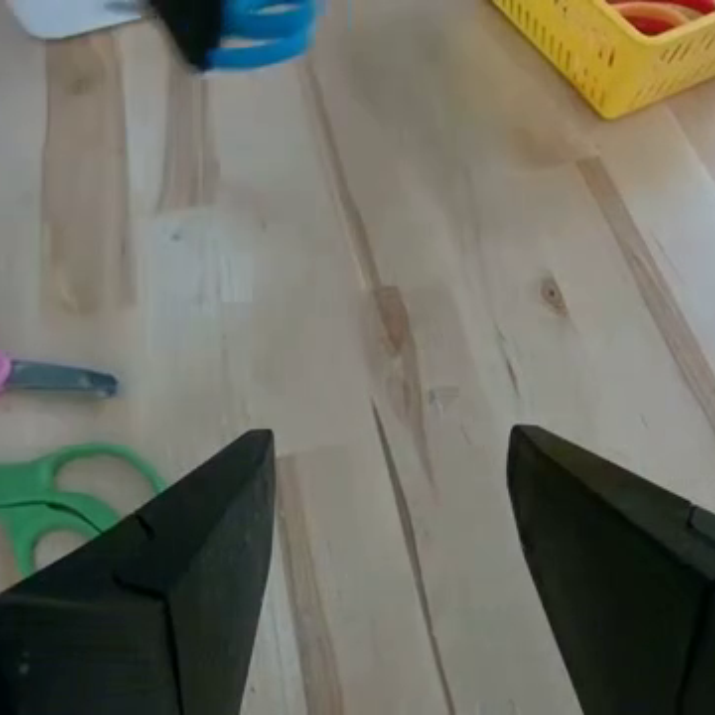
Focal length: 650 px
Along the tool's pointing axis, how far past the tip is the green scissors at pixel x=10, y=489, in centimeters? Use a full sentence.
In the pointing direction, the distance still to close between the jaws and the green scissors at pixel x=10, y=489 is 10.9 centimeters.
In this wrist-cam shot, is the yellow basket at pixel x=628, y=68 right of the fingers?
yes
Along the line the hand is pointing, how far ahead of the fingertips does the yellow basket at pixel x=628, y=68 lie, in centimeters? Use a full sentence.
Ignoring sideways offset, the yellow basket at pixel x=628, y=68 is ahead of the fingertips along the gripper's pointing direction by 21.0 centimeters.
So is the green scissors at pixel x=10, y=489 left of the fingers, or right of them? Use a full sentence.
To grasp the green scissors at pixel x=10, y=489, the jaws have to slide left.
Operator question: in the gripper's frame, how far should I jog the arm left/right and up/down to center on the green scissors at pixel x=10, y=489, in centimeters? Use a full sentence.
In the tool frame, pointing the fingers straight at the green scissors at pixel x=10, y=489 calls for a shift of 13.4 centimeters left and 7.5 centimeters down.
